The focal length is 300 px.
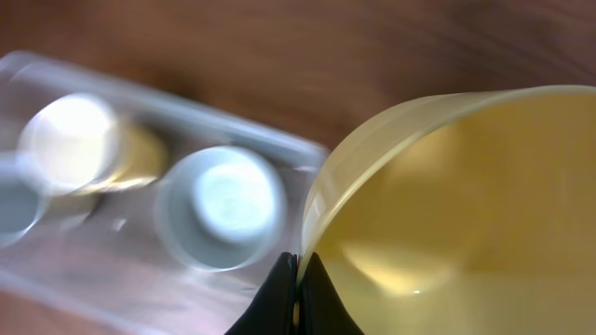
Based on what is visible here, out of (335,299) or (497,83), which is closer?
(335,299)

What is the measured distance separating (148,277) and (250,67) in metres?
0.272

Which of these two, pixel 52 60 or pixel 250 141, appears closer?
pixel 250 141

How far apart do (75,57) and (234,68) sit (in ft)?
0.672

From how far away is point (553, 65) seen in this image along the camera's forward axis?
0.348m

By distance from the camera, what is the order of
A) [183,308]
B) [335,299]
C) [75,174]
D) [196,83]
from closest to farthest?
[335,299], [75,174], [183,308], [196,83]

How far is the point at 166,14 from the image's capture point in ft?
1.244

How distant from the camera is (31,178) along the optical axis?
9.66 inches

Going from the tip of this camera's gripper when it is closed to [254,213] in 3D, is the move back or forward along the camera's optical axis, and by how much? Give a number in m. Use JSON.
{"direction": "forward", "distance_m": 0.247}

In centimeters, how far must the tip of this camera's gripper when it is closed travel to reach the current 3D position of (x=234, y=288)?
26.9

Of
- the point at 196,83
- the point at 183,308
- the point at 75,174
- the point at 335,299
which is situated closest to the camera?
the point at 335,299

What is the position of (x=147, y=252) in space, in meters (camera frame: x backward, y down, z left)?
(-0.344, 0.099, 0.169)

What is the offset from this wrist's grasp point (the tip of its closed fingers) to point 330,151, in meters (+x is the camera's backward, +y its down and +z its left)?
(-0.254, -0.052, -0.040)

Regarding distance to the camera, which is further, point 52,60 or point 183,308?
point 52,60

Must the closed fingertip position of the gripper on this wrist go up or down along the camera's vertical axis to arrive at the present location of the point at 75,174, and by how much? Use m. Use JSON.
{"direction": "up", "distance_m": 0.028}

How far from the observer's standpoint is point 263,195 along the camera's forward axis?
0.344 metres

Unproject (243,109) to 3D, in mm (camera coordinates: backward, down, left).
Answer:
(-359, -68, 61)

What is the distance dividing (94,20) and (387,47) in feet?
1.219

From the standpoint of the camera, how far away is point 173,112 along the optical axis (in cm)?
36.3

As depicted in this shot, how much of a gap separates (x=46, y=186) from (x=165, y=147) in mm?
130

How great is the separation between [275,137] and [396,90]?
0.152 m

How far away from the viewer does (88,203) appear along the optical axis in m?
0.346

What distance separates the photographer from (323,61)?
1.186 ft

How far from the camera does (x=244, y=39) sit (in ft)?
1.213

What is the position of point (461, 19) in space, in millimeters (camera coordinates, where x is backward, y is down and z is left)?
(-359, -177, -199)

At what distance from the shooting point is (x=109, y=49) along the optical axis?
0.377 m

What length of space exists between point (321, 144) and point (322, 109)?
0.138ft
